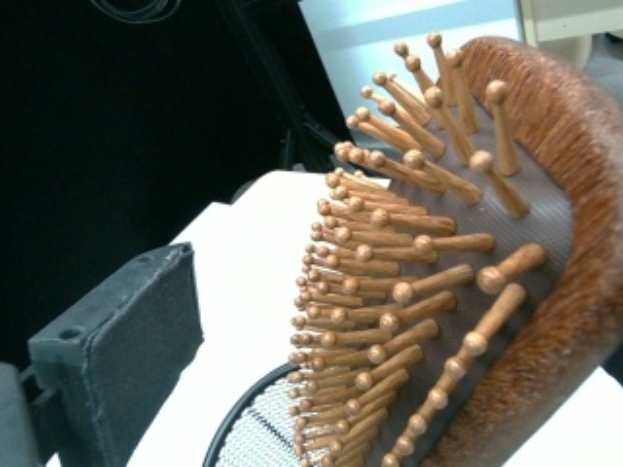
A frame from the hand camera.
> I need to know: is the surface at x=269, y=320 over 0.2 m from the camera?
Yes
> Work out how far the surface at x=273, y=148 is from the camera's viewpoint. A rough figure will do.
It's roughly 1.63 m from the lens.
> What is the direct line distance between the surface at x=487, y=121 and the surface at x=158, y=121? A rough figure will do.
approx 1.43 m
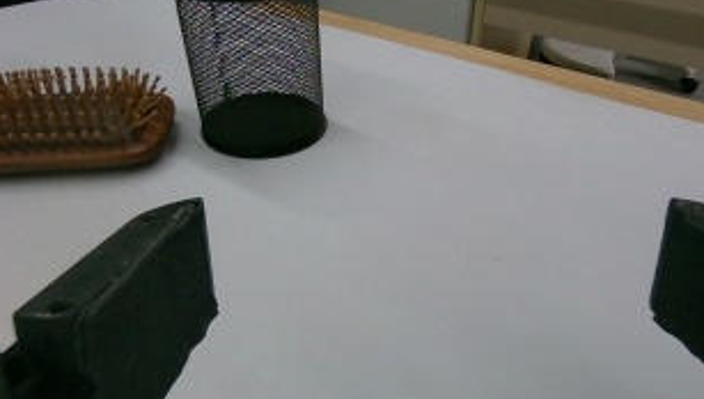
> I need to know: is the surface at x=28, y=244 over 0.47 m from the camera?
No
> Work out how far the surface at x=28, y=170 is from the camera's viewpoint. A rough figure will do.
It's roughly 0.29 m from the lens.
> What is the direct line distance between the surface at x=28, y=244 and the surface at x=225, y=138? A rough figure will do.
approx 0.11 m
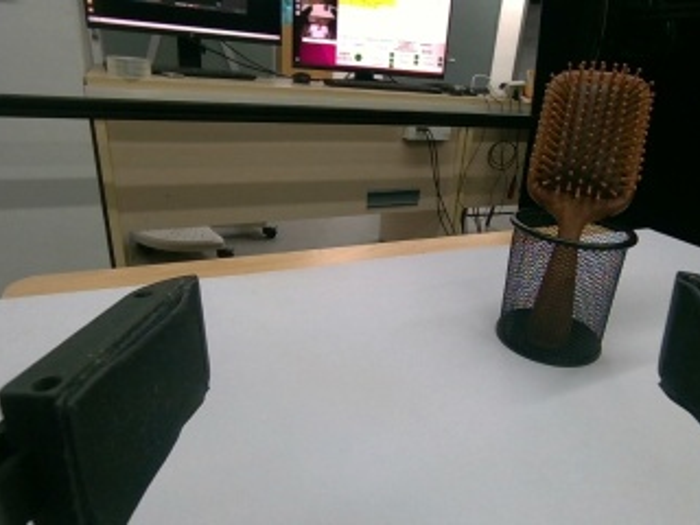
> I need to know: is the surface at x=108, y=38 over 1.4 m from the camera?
Yes
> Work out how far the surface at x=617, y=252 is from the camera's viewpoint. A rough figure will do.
It's roughly 0.31 m from the lens.
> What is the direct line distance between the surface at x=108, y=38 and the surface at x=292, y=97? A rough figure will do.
approx 1.04 m
